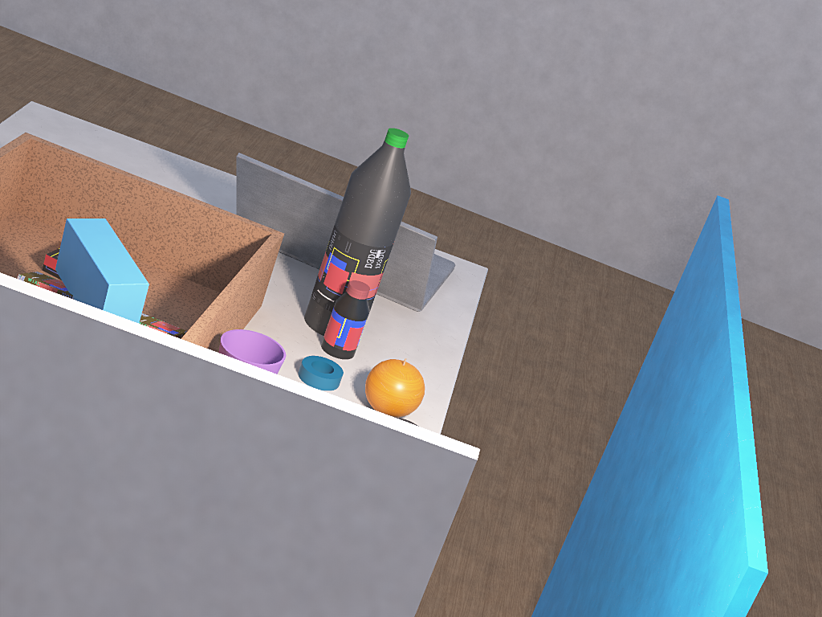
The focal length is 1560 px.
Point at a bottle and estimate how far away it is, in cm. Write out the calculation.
Position in the image: (347, 321)
Edges: (335, 356), (361, 281)
Apparent span = √((361 - 335)² + (356 - 281)²) = 79 px
Real span ≈ 11.3 cm
Depth = focal length × real span / apparent span = 1560 × 11.3 / 79 = 223.1 cm
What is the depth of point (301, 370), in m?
2.11
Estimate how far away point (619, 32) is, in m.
4.96
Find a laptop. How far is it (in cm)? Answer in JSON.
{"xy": [316, 222], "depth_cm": 233.0}
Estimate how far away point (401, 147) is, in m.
2.15
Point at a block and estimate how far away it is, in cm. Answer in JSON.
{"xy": [100, 269], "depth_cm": 185.5}
